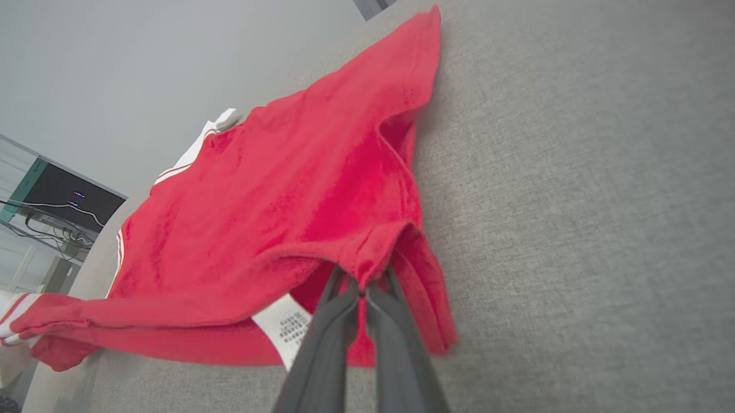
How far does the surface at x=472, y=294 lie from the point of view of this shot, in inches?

4.9 in.

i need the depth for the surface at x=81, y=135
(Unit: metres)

0.779 m.

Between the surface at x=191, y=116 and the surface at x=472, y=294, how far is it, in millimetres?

842 mm.

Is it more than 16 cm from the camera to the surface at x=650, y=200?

No.

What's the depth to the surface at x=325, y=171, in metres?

0.188 m.

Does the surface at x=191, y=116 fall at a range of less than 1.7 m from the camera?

Yes.

